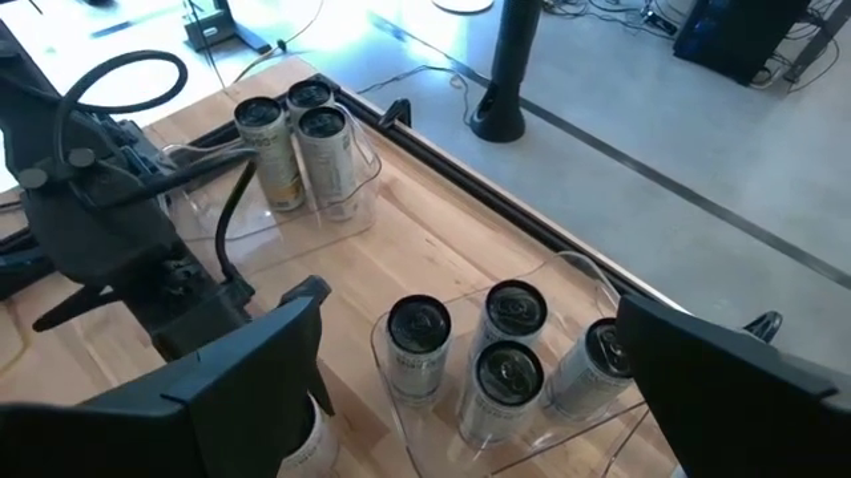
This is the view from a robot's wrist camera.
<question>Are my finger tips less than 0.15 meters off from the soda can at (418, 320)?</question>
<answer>No.</answer>
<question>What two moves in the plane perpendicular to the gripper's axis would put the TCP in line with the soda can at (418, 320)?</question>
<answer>0.023 meters left and 0.135 meters down.</answer>
